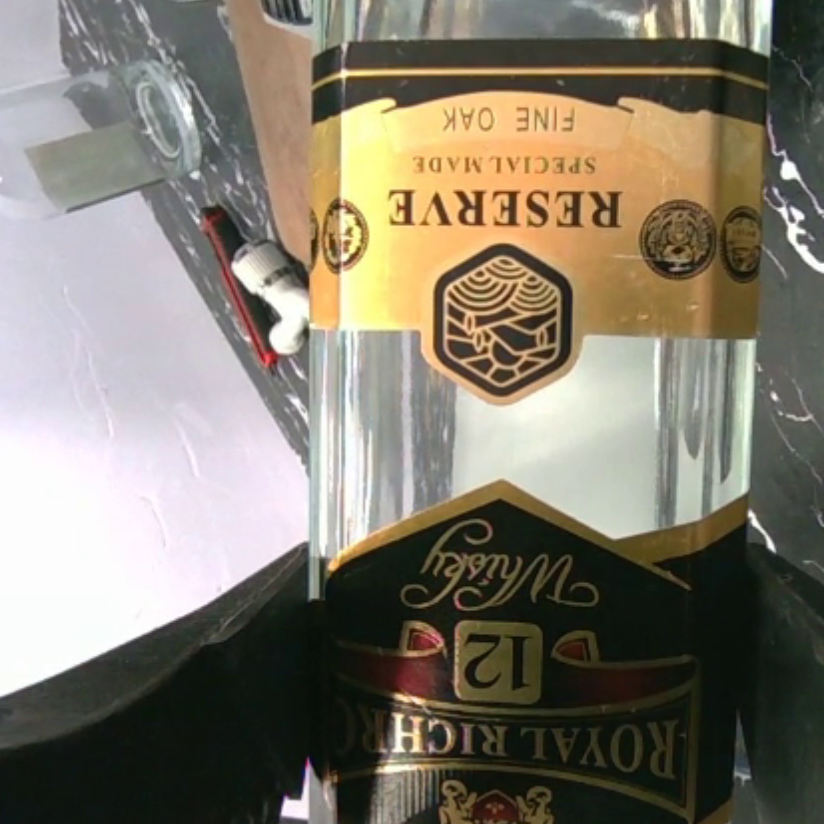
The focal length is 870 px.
Tell me the distance from the camera to the gold label seen at (537, 170).

10.8 centimetres

To pick up the gold label seen at (537, 170), how wide is it across?

5.9 centimetres

What distance is the whisky bottle seen at (537, 84) from the camera at?

10.7 centimetres

